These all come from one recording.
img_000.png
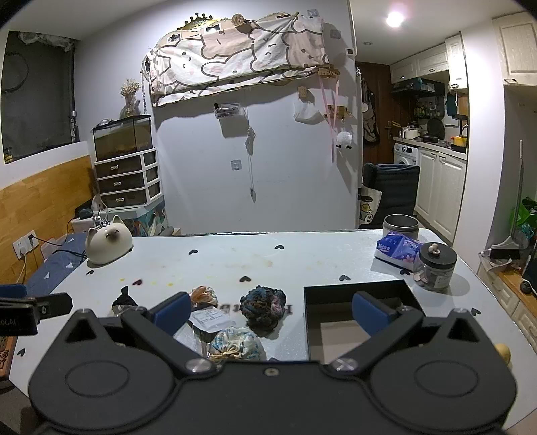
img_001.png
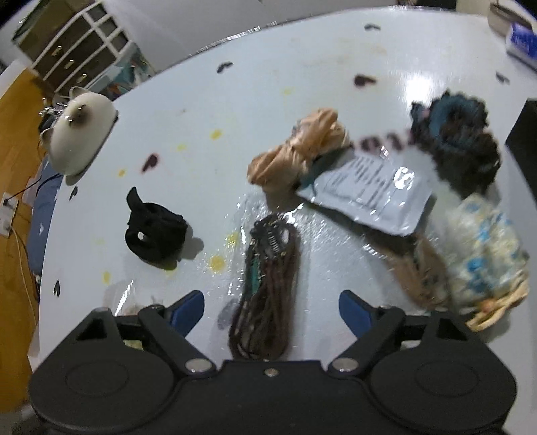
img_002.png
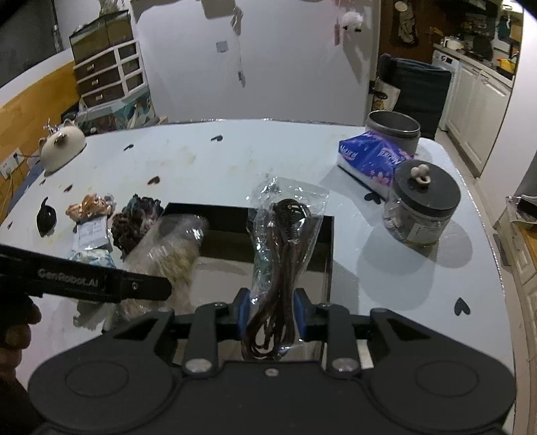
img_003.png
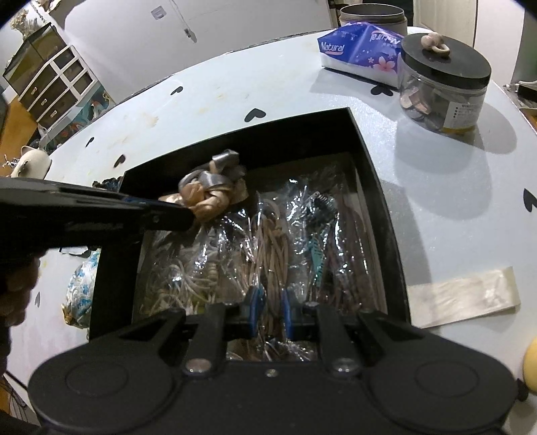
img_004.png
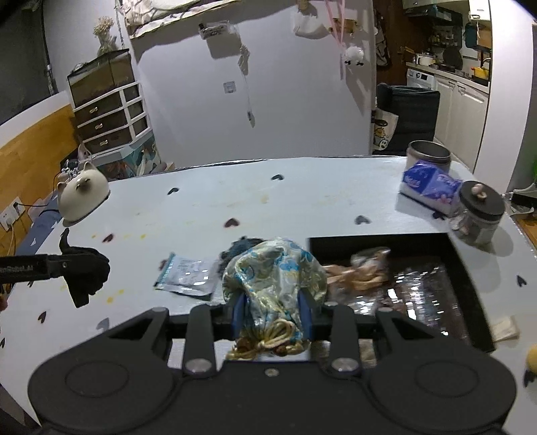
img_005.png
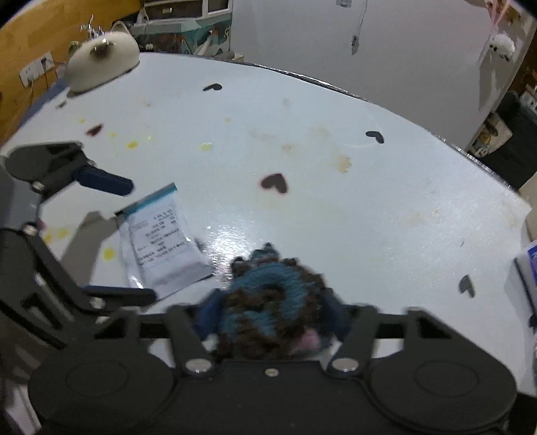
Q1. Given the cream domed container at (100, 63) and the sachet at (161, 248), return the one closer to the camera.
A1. Weighing the cream domed container at (100, 63) against the sachet at (161, 248) for camera distance, the nearer is the sachet.

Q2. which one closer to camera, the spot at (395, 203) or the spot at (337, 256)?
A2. In this photo, of the spot at (395, 203) and the spot at (337, 256), the one closer to the camera is the spot at (337, 256).

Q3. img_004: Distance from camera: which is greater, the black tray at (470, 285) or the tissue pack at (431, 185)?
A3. Comparing the black tray at (470, 285) with the tissue pack at (431, 185), the object at greater depth is the tissue pack.

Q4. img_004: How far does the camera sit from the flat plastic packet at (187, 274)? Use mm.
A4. Along the camera's viewing axis, the flat plastic packet at (187, 274) is 364 mm out.

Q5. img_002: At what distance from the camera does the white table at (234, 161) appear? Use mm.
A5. The distance from the camera to the white table at (234, 161) is 457 mm.

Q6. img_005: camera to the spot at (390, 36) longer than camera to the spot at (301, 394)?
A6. yes

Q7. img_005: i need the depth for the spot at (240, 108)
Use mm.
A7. The spot at (240, 108) lies at roughly 314 mm from the camera.

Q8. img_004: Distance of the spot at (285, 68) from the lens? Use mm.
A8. Looking through the camera, the spot at (285, 68) is about 954 mm away.

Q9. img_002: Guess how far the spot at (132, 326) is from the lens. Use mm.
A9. The distance between the lens and the spot at (132, 326) is 73 mm.

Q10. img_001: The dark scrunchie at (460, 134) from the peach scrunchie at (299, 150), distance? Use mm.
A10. The direct distance between the dark scrunchie at (460, 134) and the peach scrunchie at (299, 150) works out to 133 mm.

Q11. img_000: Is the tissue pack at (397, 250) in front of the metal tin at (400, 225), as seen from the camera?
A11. yes

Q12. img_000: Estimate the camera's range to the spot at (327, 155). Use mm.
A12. The distance from the camera to the spot at (327, 155) is 1270 mm.

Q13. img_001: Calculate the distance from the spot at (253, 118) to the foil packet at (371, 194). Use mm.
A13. The direct distance between the spot at (253, 118) and the foil packet at (371, 194) works out to 173 mm.

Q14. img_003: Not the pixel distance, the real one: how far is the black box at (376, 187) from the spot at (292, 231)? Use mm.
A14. The segment joining the black box at (376, 187) and the spot at (292, 231) has a length of 64 mm.

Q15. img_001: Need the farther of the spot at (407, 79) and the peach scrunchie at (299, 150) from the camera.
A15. Checking the spot at (407, 79) against the peach scrunchie at (299, 150), the farther from the camera turns out to be the spot at (407, 79).

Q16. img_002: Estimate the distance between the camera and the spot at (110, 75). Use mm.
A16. The spot at (110, 75) has a depth from the camera of 833 mm.

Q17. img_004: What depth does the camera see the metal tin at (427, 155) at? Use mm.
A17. The image puts the metal tin at (427, 155) at a depth of 490 mm.

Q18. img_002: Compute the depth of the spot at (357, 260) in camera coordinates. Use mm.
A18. The spot at (357, 260) is at a depth of 298 mm.

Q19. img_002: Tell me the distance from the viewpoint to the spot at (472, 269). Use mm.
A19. The image puts the spot at (472, 269) at a depth of 267 mm.

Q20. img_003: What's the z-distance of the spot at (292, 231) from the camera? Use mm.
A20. The z-distance from the camera to the spot at (292, 231) is 166 mm.

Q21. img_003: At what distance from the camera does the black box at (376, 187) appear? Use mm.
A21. In camera coordinates, the black box at (376, 187) has a depth of 124 mm.

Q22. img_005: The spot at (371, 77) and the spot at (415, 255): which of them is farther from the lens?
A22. In terms of distance to the camera, between the spot at (371, 77) and the spot at (415, 255) the larger belongs to the spot at (371, 77).

